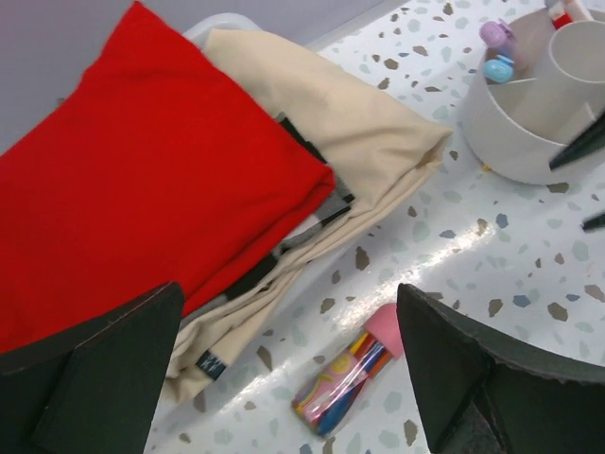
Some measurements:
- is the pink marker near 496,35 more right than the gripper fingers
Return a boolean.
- True
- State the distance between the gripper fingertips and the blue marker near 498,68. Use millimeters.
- approx 270mm
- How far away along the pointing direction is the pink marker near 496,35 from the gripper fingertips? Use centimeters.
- About 22.5cm, forward only.
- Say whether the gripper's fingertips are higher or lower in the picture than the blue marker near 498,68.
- The gripper's fingertips are lower in the picture.
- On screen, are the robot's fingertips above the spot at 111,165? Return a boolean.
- False.
